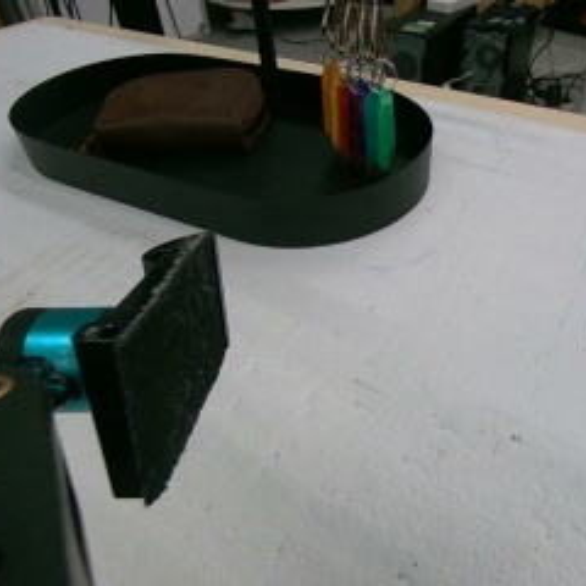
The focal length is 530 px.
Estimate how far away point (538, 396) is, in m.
0.204
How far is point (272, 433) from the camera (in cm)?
19.5
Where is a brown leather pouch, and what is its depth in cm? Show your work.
Location: (181, 108)
Edges: (103, 109), (264, 109)
Size in the image = 264 - 103 = 161 px
Actual size ≈ 10.7 cm
Distance from the camera = focal length · actual size / size in the image = 530 · 10.7 / 161 = 35.2 cm
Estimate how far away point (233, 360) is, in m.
0.223
